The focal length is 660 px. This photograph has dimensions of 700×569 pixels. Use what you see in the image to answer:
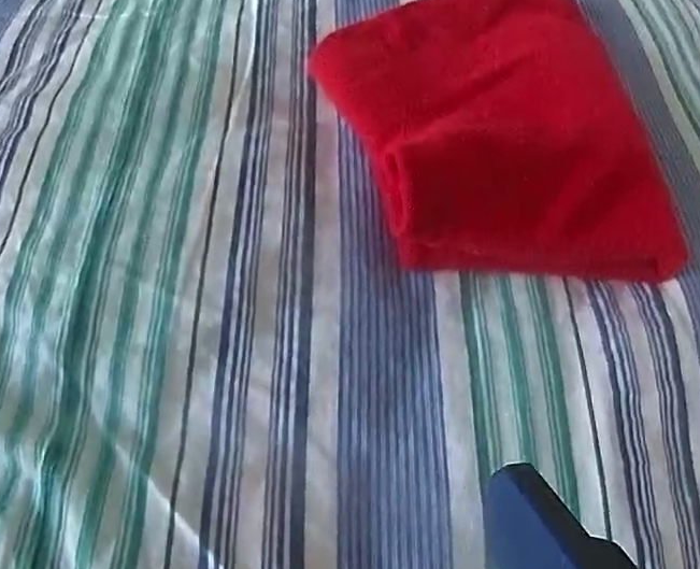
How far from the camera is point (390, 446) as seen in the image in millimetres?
296

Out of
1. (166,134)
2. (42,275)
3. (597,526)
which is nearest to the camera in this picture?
(597,526)

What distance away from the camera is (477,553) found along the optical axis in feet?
0.886

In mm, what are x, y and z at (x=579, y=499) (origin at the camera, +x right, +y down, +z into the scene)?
(109, 97, 282)

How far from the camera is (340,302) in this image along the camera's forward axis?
0.336 metres

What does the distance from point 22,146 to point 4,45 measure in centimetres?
12.9

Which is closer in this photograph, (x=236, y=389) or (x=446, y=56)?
(x=236, y=389)

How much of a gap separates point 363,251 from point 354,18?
20.5 cm

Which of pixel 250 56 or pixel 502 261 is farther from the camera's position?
pixel 250 56

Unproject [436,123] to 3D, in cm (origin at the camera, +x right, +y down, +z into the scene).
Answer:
(5.2, -9.3, 37.9)

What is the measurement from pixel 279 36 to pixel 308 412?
0.278m

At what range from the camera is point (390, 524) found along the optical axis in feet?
0.902

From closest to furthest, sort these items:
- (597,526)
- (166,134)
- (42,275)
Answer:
(597,526)
(42,275)
(166,134)

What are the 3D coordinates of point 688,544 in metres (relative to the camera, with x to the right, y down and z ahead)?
(0.168, 0.121, 0.271)

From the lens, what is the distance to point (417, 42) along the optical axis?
0.438 metres

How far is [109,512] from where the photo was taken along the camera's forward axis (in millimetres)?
265

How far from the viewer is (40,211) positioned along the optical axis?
13.94 inches

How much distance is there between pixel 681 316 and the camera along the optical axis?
33.5 centimetres

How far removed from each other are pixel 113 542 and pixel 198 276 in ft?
0.468

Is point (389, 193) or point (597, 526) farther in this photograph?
point (389, 193)

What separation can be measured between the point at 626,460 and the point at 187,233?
25.5 centimetres

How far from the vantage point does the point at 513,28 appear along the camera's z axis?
0.445 metres

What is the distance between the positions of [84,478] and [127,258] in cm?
12.2
